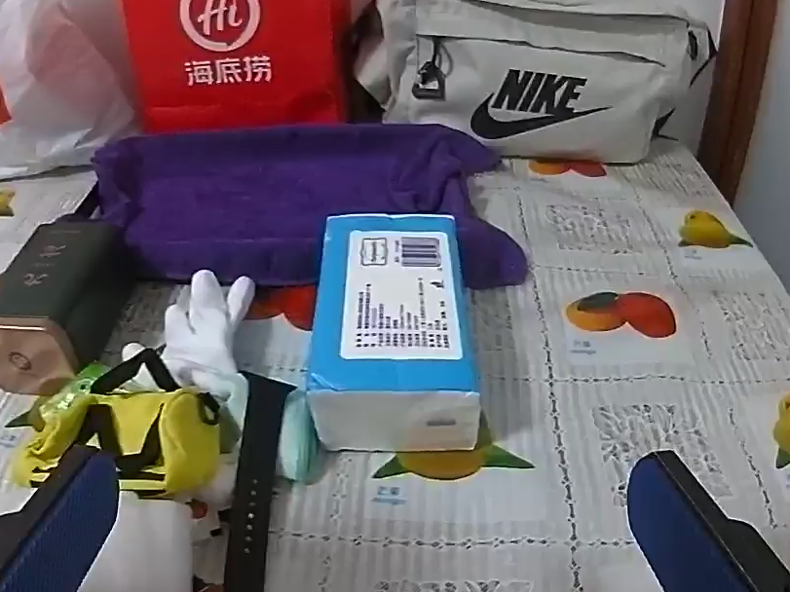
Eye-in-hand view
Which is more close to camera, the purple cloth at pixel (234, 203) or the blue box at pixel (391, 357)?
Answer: The blue box.
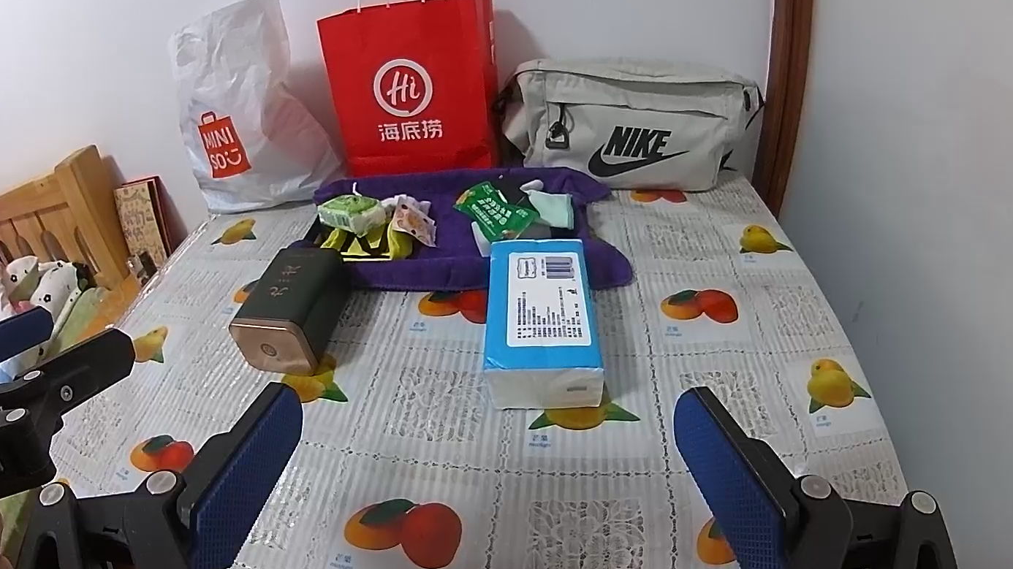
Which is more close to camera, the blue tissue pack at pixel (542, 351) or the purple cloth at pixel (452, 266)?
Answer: The blue tissue pack.
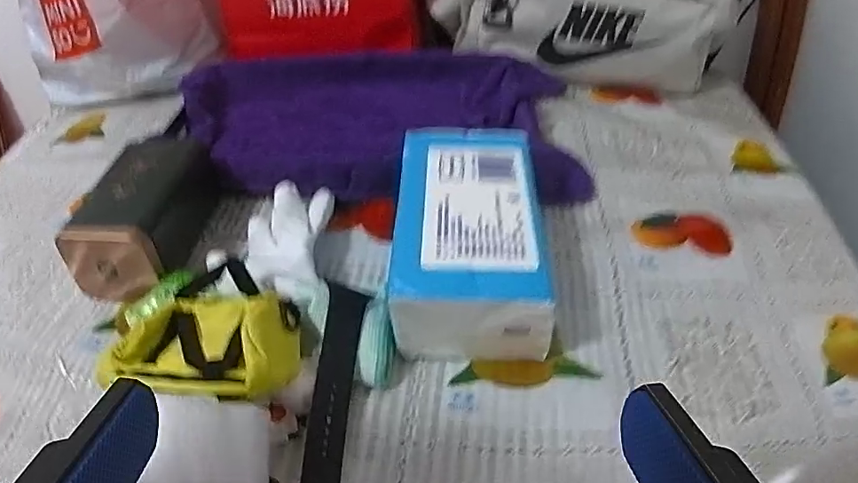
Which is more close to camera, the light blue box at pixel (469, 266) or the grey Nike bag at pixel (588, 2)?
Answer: The light blue box.
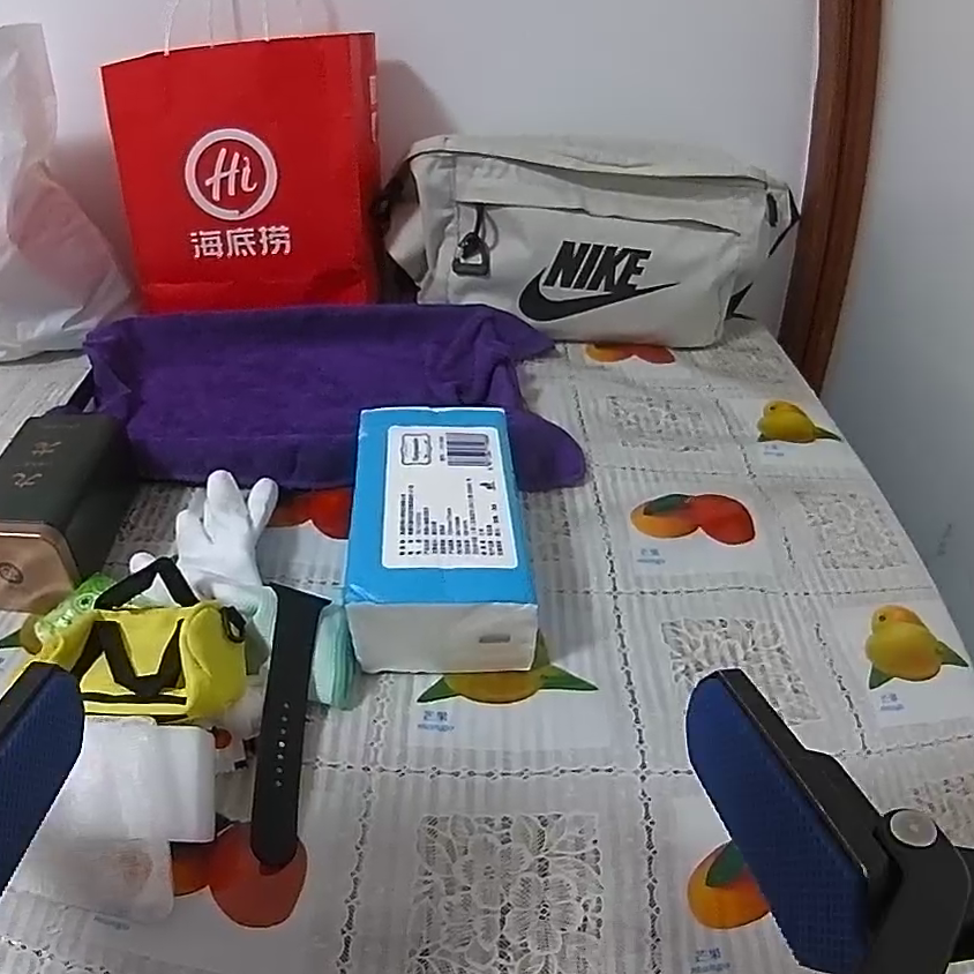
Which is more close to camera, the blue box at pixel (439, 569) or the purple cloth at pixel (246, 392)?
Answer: The blue box.
